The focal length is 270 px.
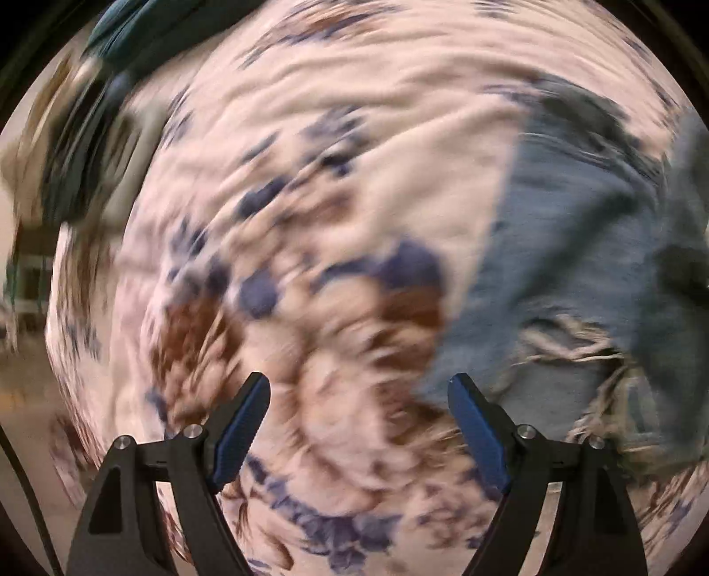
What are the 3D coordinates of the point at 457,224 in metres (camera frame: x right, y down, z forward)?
(0.074, -0.056, 0.186)

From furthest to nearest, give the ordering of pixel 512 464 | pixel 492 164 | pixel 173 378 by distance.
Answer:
pixel 173 378, pixel 492 164, pixel 512 464

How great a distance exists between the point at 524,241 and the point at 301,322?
0.182m

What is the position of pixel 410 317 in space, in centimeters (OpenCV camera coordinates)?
(3.7, 1.2, 18.9)

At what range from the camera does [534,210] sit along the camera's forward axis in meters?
0.169

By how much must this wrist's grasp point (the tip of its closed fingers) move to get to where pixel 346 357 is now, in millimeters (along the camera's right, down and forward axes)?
(-7, 7, 67)

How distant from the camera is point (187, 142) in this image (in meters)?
0.267

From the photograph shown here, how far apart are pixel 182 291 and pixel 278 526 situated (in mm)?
264

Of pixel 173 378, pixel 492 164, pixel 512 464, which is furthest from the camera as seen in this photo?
pixel 173 378

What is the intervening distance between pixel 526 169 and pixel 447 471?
0.248 m

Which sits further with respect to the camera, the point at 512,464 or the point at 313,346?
the point at 313,346

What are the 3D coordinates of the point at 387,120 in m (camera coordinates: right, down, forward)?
(0.027, -0.164, 0.207)

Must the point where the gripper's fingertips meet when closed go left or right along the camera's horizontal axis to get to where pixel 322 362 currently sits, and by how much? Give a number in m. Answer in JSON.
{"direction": "left", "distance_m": 0.026}

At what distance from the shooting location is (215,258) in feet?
0.774

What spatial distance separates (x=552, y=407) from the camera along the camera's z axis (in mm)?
154

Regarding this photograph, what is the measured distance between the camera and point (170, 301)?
0.247m

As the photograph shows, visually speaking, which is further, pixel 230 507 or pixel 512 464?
pixel 230 507

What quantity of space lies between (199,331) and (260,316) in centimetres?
7.8

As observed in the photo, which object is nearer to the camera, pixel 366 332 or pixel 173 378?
pixel 366 332

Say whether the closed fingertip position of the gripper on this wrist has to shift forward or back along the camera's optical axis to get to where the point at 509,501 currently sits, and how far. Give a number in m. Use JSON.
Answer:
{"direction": "back", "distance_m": 0.088}

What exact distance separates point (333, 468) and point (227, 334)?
0.148 m

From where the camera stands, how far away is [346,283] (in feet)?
0.662

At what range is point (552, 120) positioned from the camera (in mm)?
165

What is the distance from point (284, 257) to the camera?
0.216 m

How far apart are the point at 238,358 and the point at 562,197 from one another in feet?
1.005

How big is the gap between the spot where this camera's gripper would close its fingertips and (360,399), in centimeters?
7.2

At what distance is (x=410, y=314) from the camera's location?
0.189 m
